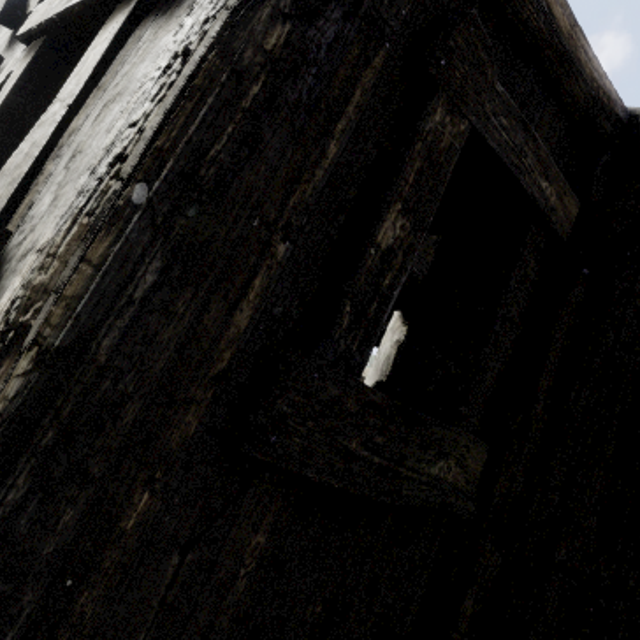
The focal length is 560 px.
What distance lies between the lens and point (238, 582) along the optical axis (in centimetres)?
158

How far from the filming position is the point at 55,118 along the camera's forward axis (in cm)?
159

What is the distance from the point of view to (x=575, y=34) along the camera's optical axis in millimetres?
2485

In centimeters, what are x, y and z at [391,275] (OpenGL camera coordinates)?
(21, 15, -178)

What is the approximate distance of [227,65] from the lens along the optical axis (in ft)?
4.10

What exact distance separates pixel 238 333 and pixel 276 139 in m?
0.49

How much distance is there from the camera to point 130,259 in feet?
3.74

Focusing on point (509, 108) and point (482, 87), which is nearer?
point (482, 87)

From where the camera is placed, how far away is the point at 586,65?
2.61 meters

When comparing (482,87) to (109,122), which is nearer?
(109,122)

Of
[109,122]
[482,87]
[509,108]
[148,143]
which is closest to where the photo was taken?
[148,143]

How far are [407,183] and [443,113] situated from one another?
0.99 ft

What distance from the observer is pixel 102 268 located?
1116mm

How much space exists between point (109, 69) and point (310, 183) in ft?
2.41

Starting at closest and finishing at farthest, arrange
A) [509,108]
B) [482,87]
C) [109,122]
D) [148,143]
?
[148,143], [109,122], [482,87], [509,108]

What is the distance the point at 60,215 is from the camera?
121cm

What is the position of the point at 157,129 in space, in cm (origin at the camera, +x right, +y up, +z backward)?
(-37, 43, -121)

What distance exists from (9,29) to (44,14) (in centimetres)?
134

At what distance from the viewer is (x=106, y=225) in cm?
115

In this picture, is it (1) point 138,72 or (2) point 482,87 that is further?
(2) point 482,87

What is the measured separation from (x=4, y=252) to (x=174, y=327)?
0.60 metres

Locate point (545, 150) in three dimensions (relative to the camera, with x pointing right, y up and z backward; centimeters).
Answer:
(92, 72, -242)

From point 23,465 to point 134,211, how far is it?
21.6 inches
